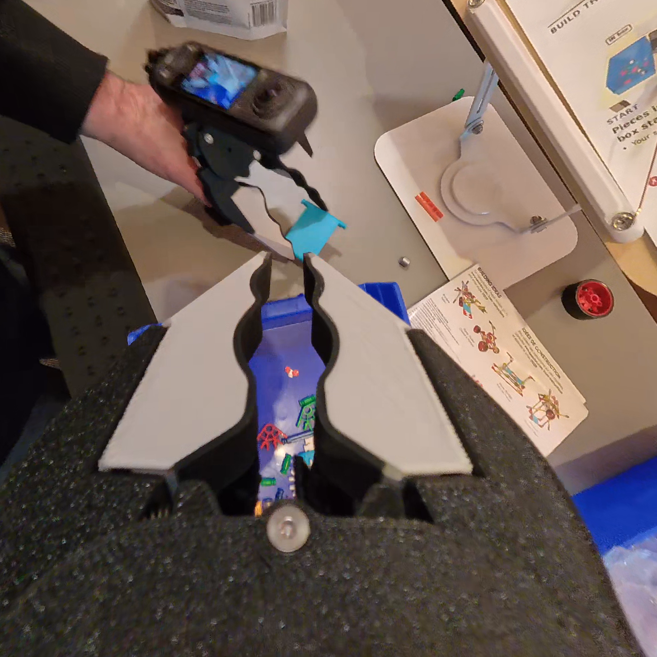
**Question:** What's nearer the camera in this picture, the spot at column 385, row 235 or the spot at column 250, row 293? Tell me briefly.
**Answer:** It looks like the spot at column 250, row 293 is nearer.

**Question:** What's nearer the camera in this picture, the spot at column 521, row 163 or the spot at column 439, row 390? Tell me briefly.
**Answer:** It looks like the spot at column 439, row 390 is nearer.

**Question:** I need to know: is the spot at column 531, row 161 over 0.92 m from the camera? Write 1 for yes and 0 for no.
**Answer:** 0

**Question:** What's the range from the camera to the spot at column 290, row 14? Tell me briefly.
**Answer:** About 0.430 m.

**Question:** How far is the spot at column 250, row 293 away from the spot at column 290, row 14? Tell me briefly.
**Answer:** About 0.514 m, straight-line.

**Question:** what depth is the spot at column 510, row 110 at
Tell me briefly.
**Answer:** Roughly 0.460 m.

